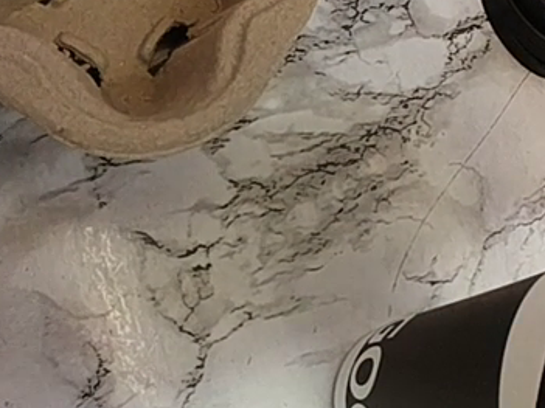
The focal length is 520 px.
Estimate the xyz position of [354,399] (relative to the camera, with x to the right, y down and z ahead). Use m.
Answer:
(0.027, 0.068, 0.172)

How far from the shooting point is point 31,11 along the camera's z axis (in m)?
0.154

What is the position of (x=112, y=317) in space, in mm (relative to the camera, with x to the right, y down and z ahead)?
(-54, 37, 169)

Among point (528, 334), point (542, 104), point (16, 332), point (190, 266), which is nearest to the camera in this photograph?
point (528, 334)

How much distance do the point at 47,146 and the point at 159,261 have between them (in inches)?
2.18

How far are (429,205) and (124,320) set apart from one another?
13.8 cm

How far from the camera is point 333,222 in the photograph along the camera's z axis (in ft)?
0.676

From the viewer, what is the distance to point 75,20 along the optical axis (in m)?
0.159

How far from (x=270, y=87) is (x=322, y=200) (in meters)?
0.050

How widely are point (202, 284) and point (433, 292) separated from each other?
101mm

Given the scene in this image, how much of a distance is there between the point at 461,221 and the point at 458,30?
10.5 cm

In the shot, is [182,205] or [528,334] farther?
[182,205]

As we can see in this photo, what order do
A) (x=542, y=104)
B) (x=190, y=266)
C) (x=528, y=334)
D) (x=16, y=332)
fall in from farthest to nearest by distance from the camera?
(x=542, y=104)
(x=190, y=266)
(x=16, y=332)
(x=528, y=334)

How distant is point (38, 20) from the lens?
15.5 centimetres

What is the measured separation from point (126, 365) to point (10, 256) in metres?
0.052

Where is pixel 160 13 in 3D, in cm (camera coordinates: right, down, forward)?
(-4.0, -6.4, 17.0)

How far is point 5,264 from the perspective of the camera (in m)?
0.158

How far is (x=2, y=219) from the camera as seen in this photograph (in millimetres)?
160

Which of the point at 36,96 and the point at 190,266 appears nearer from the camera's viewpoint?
the point at 36,96

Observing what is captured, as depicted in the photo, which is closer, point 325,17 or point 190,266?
point 190,266

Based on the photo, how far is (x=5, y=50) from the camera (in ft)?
0.369

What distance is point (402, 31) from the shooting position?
23.9 cm

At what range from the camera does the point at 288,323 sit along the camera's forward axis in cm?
19.1
